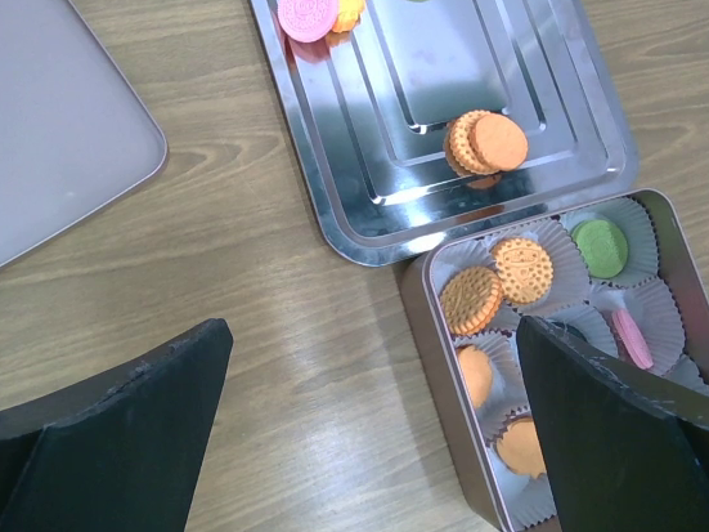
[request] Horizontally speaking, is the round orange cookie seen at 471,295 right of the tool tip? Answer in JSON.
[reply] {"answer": true}
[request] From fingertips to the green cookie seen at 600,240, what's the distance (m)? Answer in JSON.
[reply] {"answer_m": 0.287}
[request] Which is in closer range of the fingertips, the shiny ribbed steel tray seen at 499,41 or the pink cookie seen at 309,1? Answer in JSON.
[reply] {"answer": "pink cookie"}
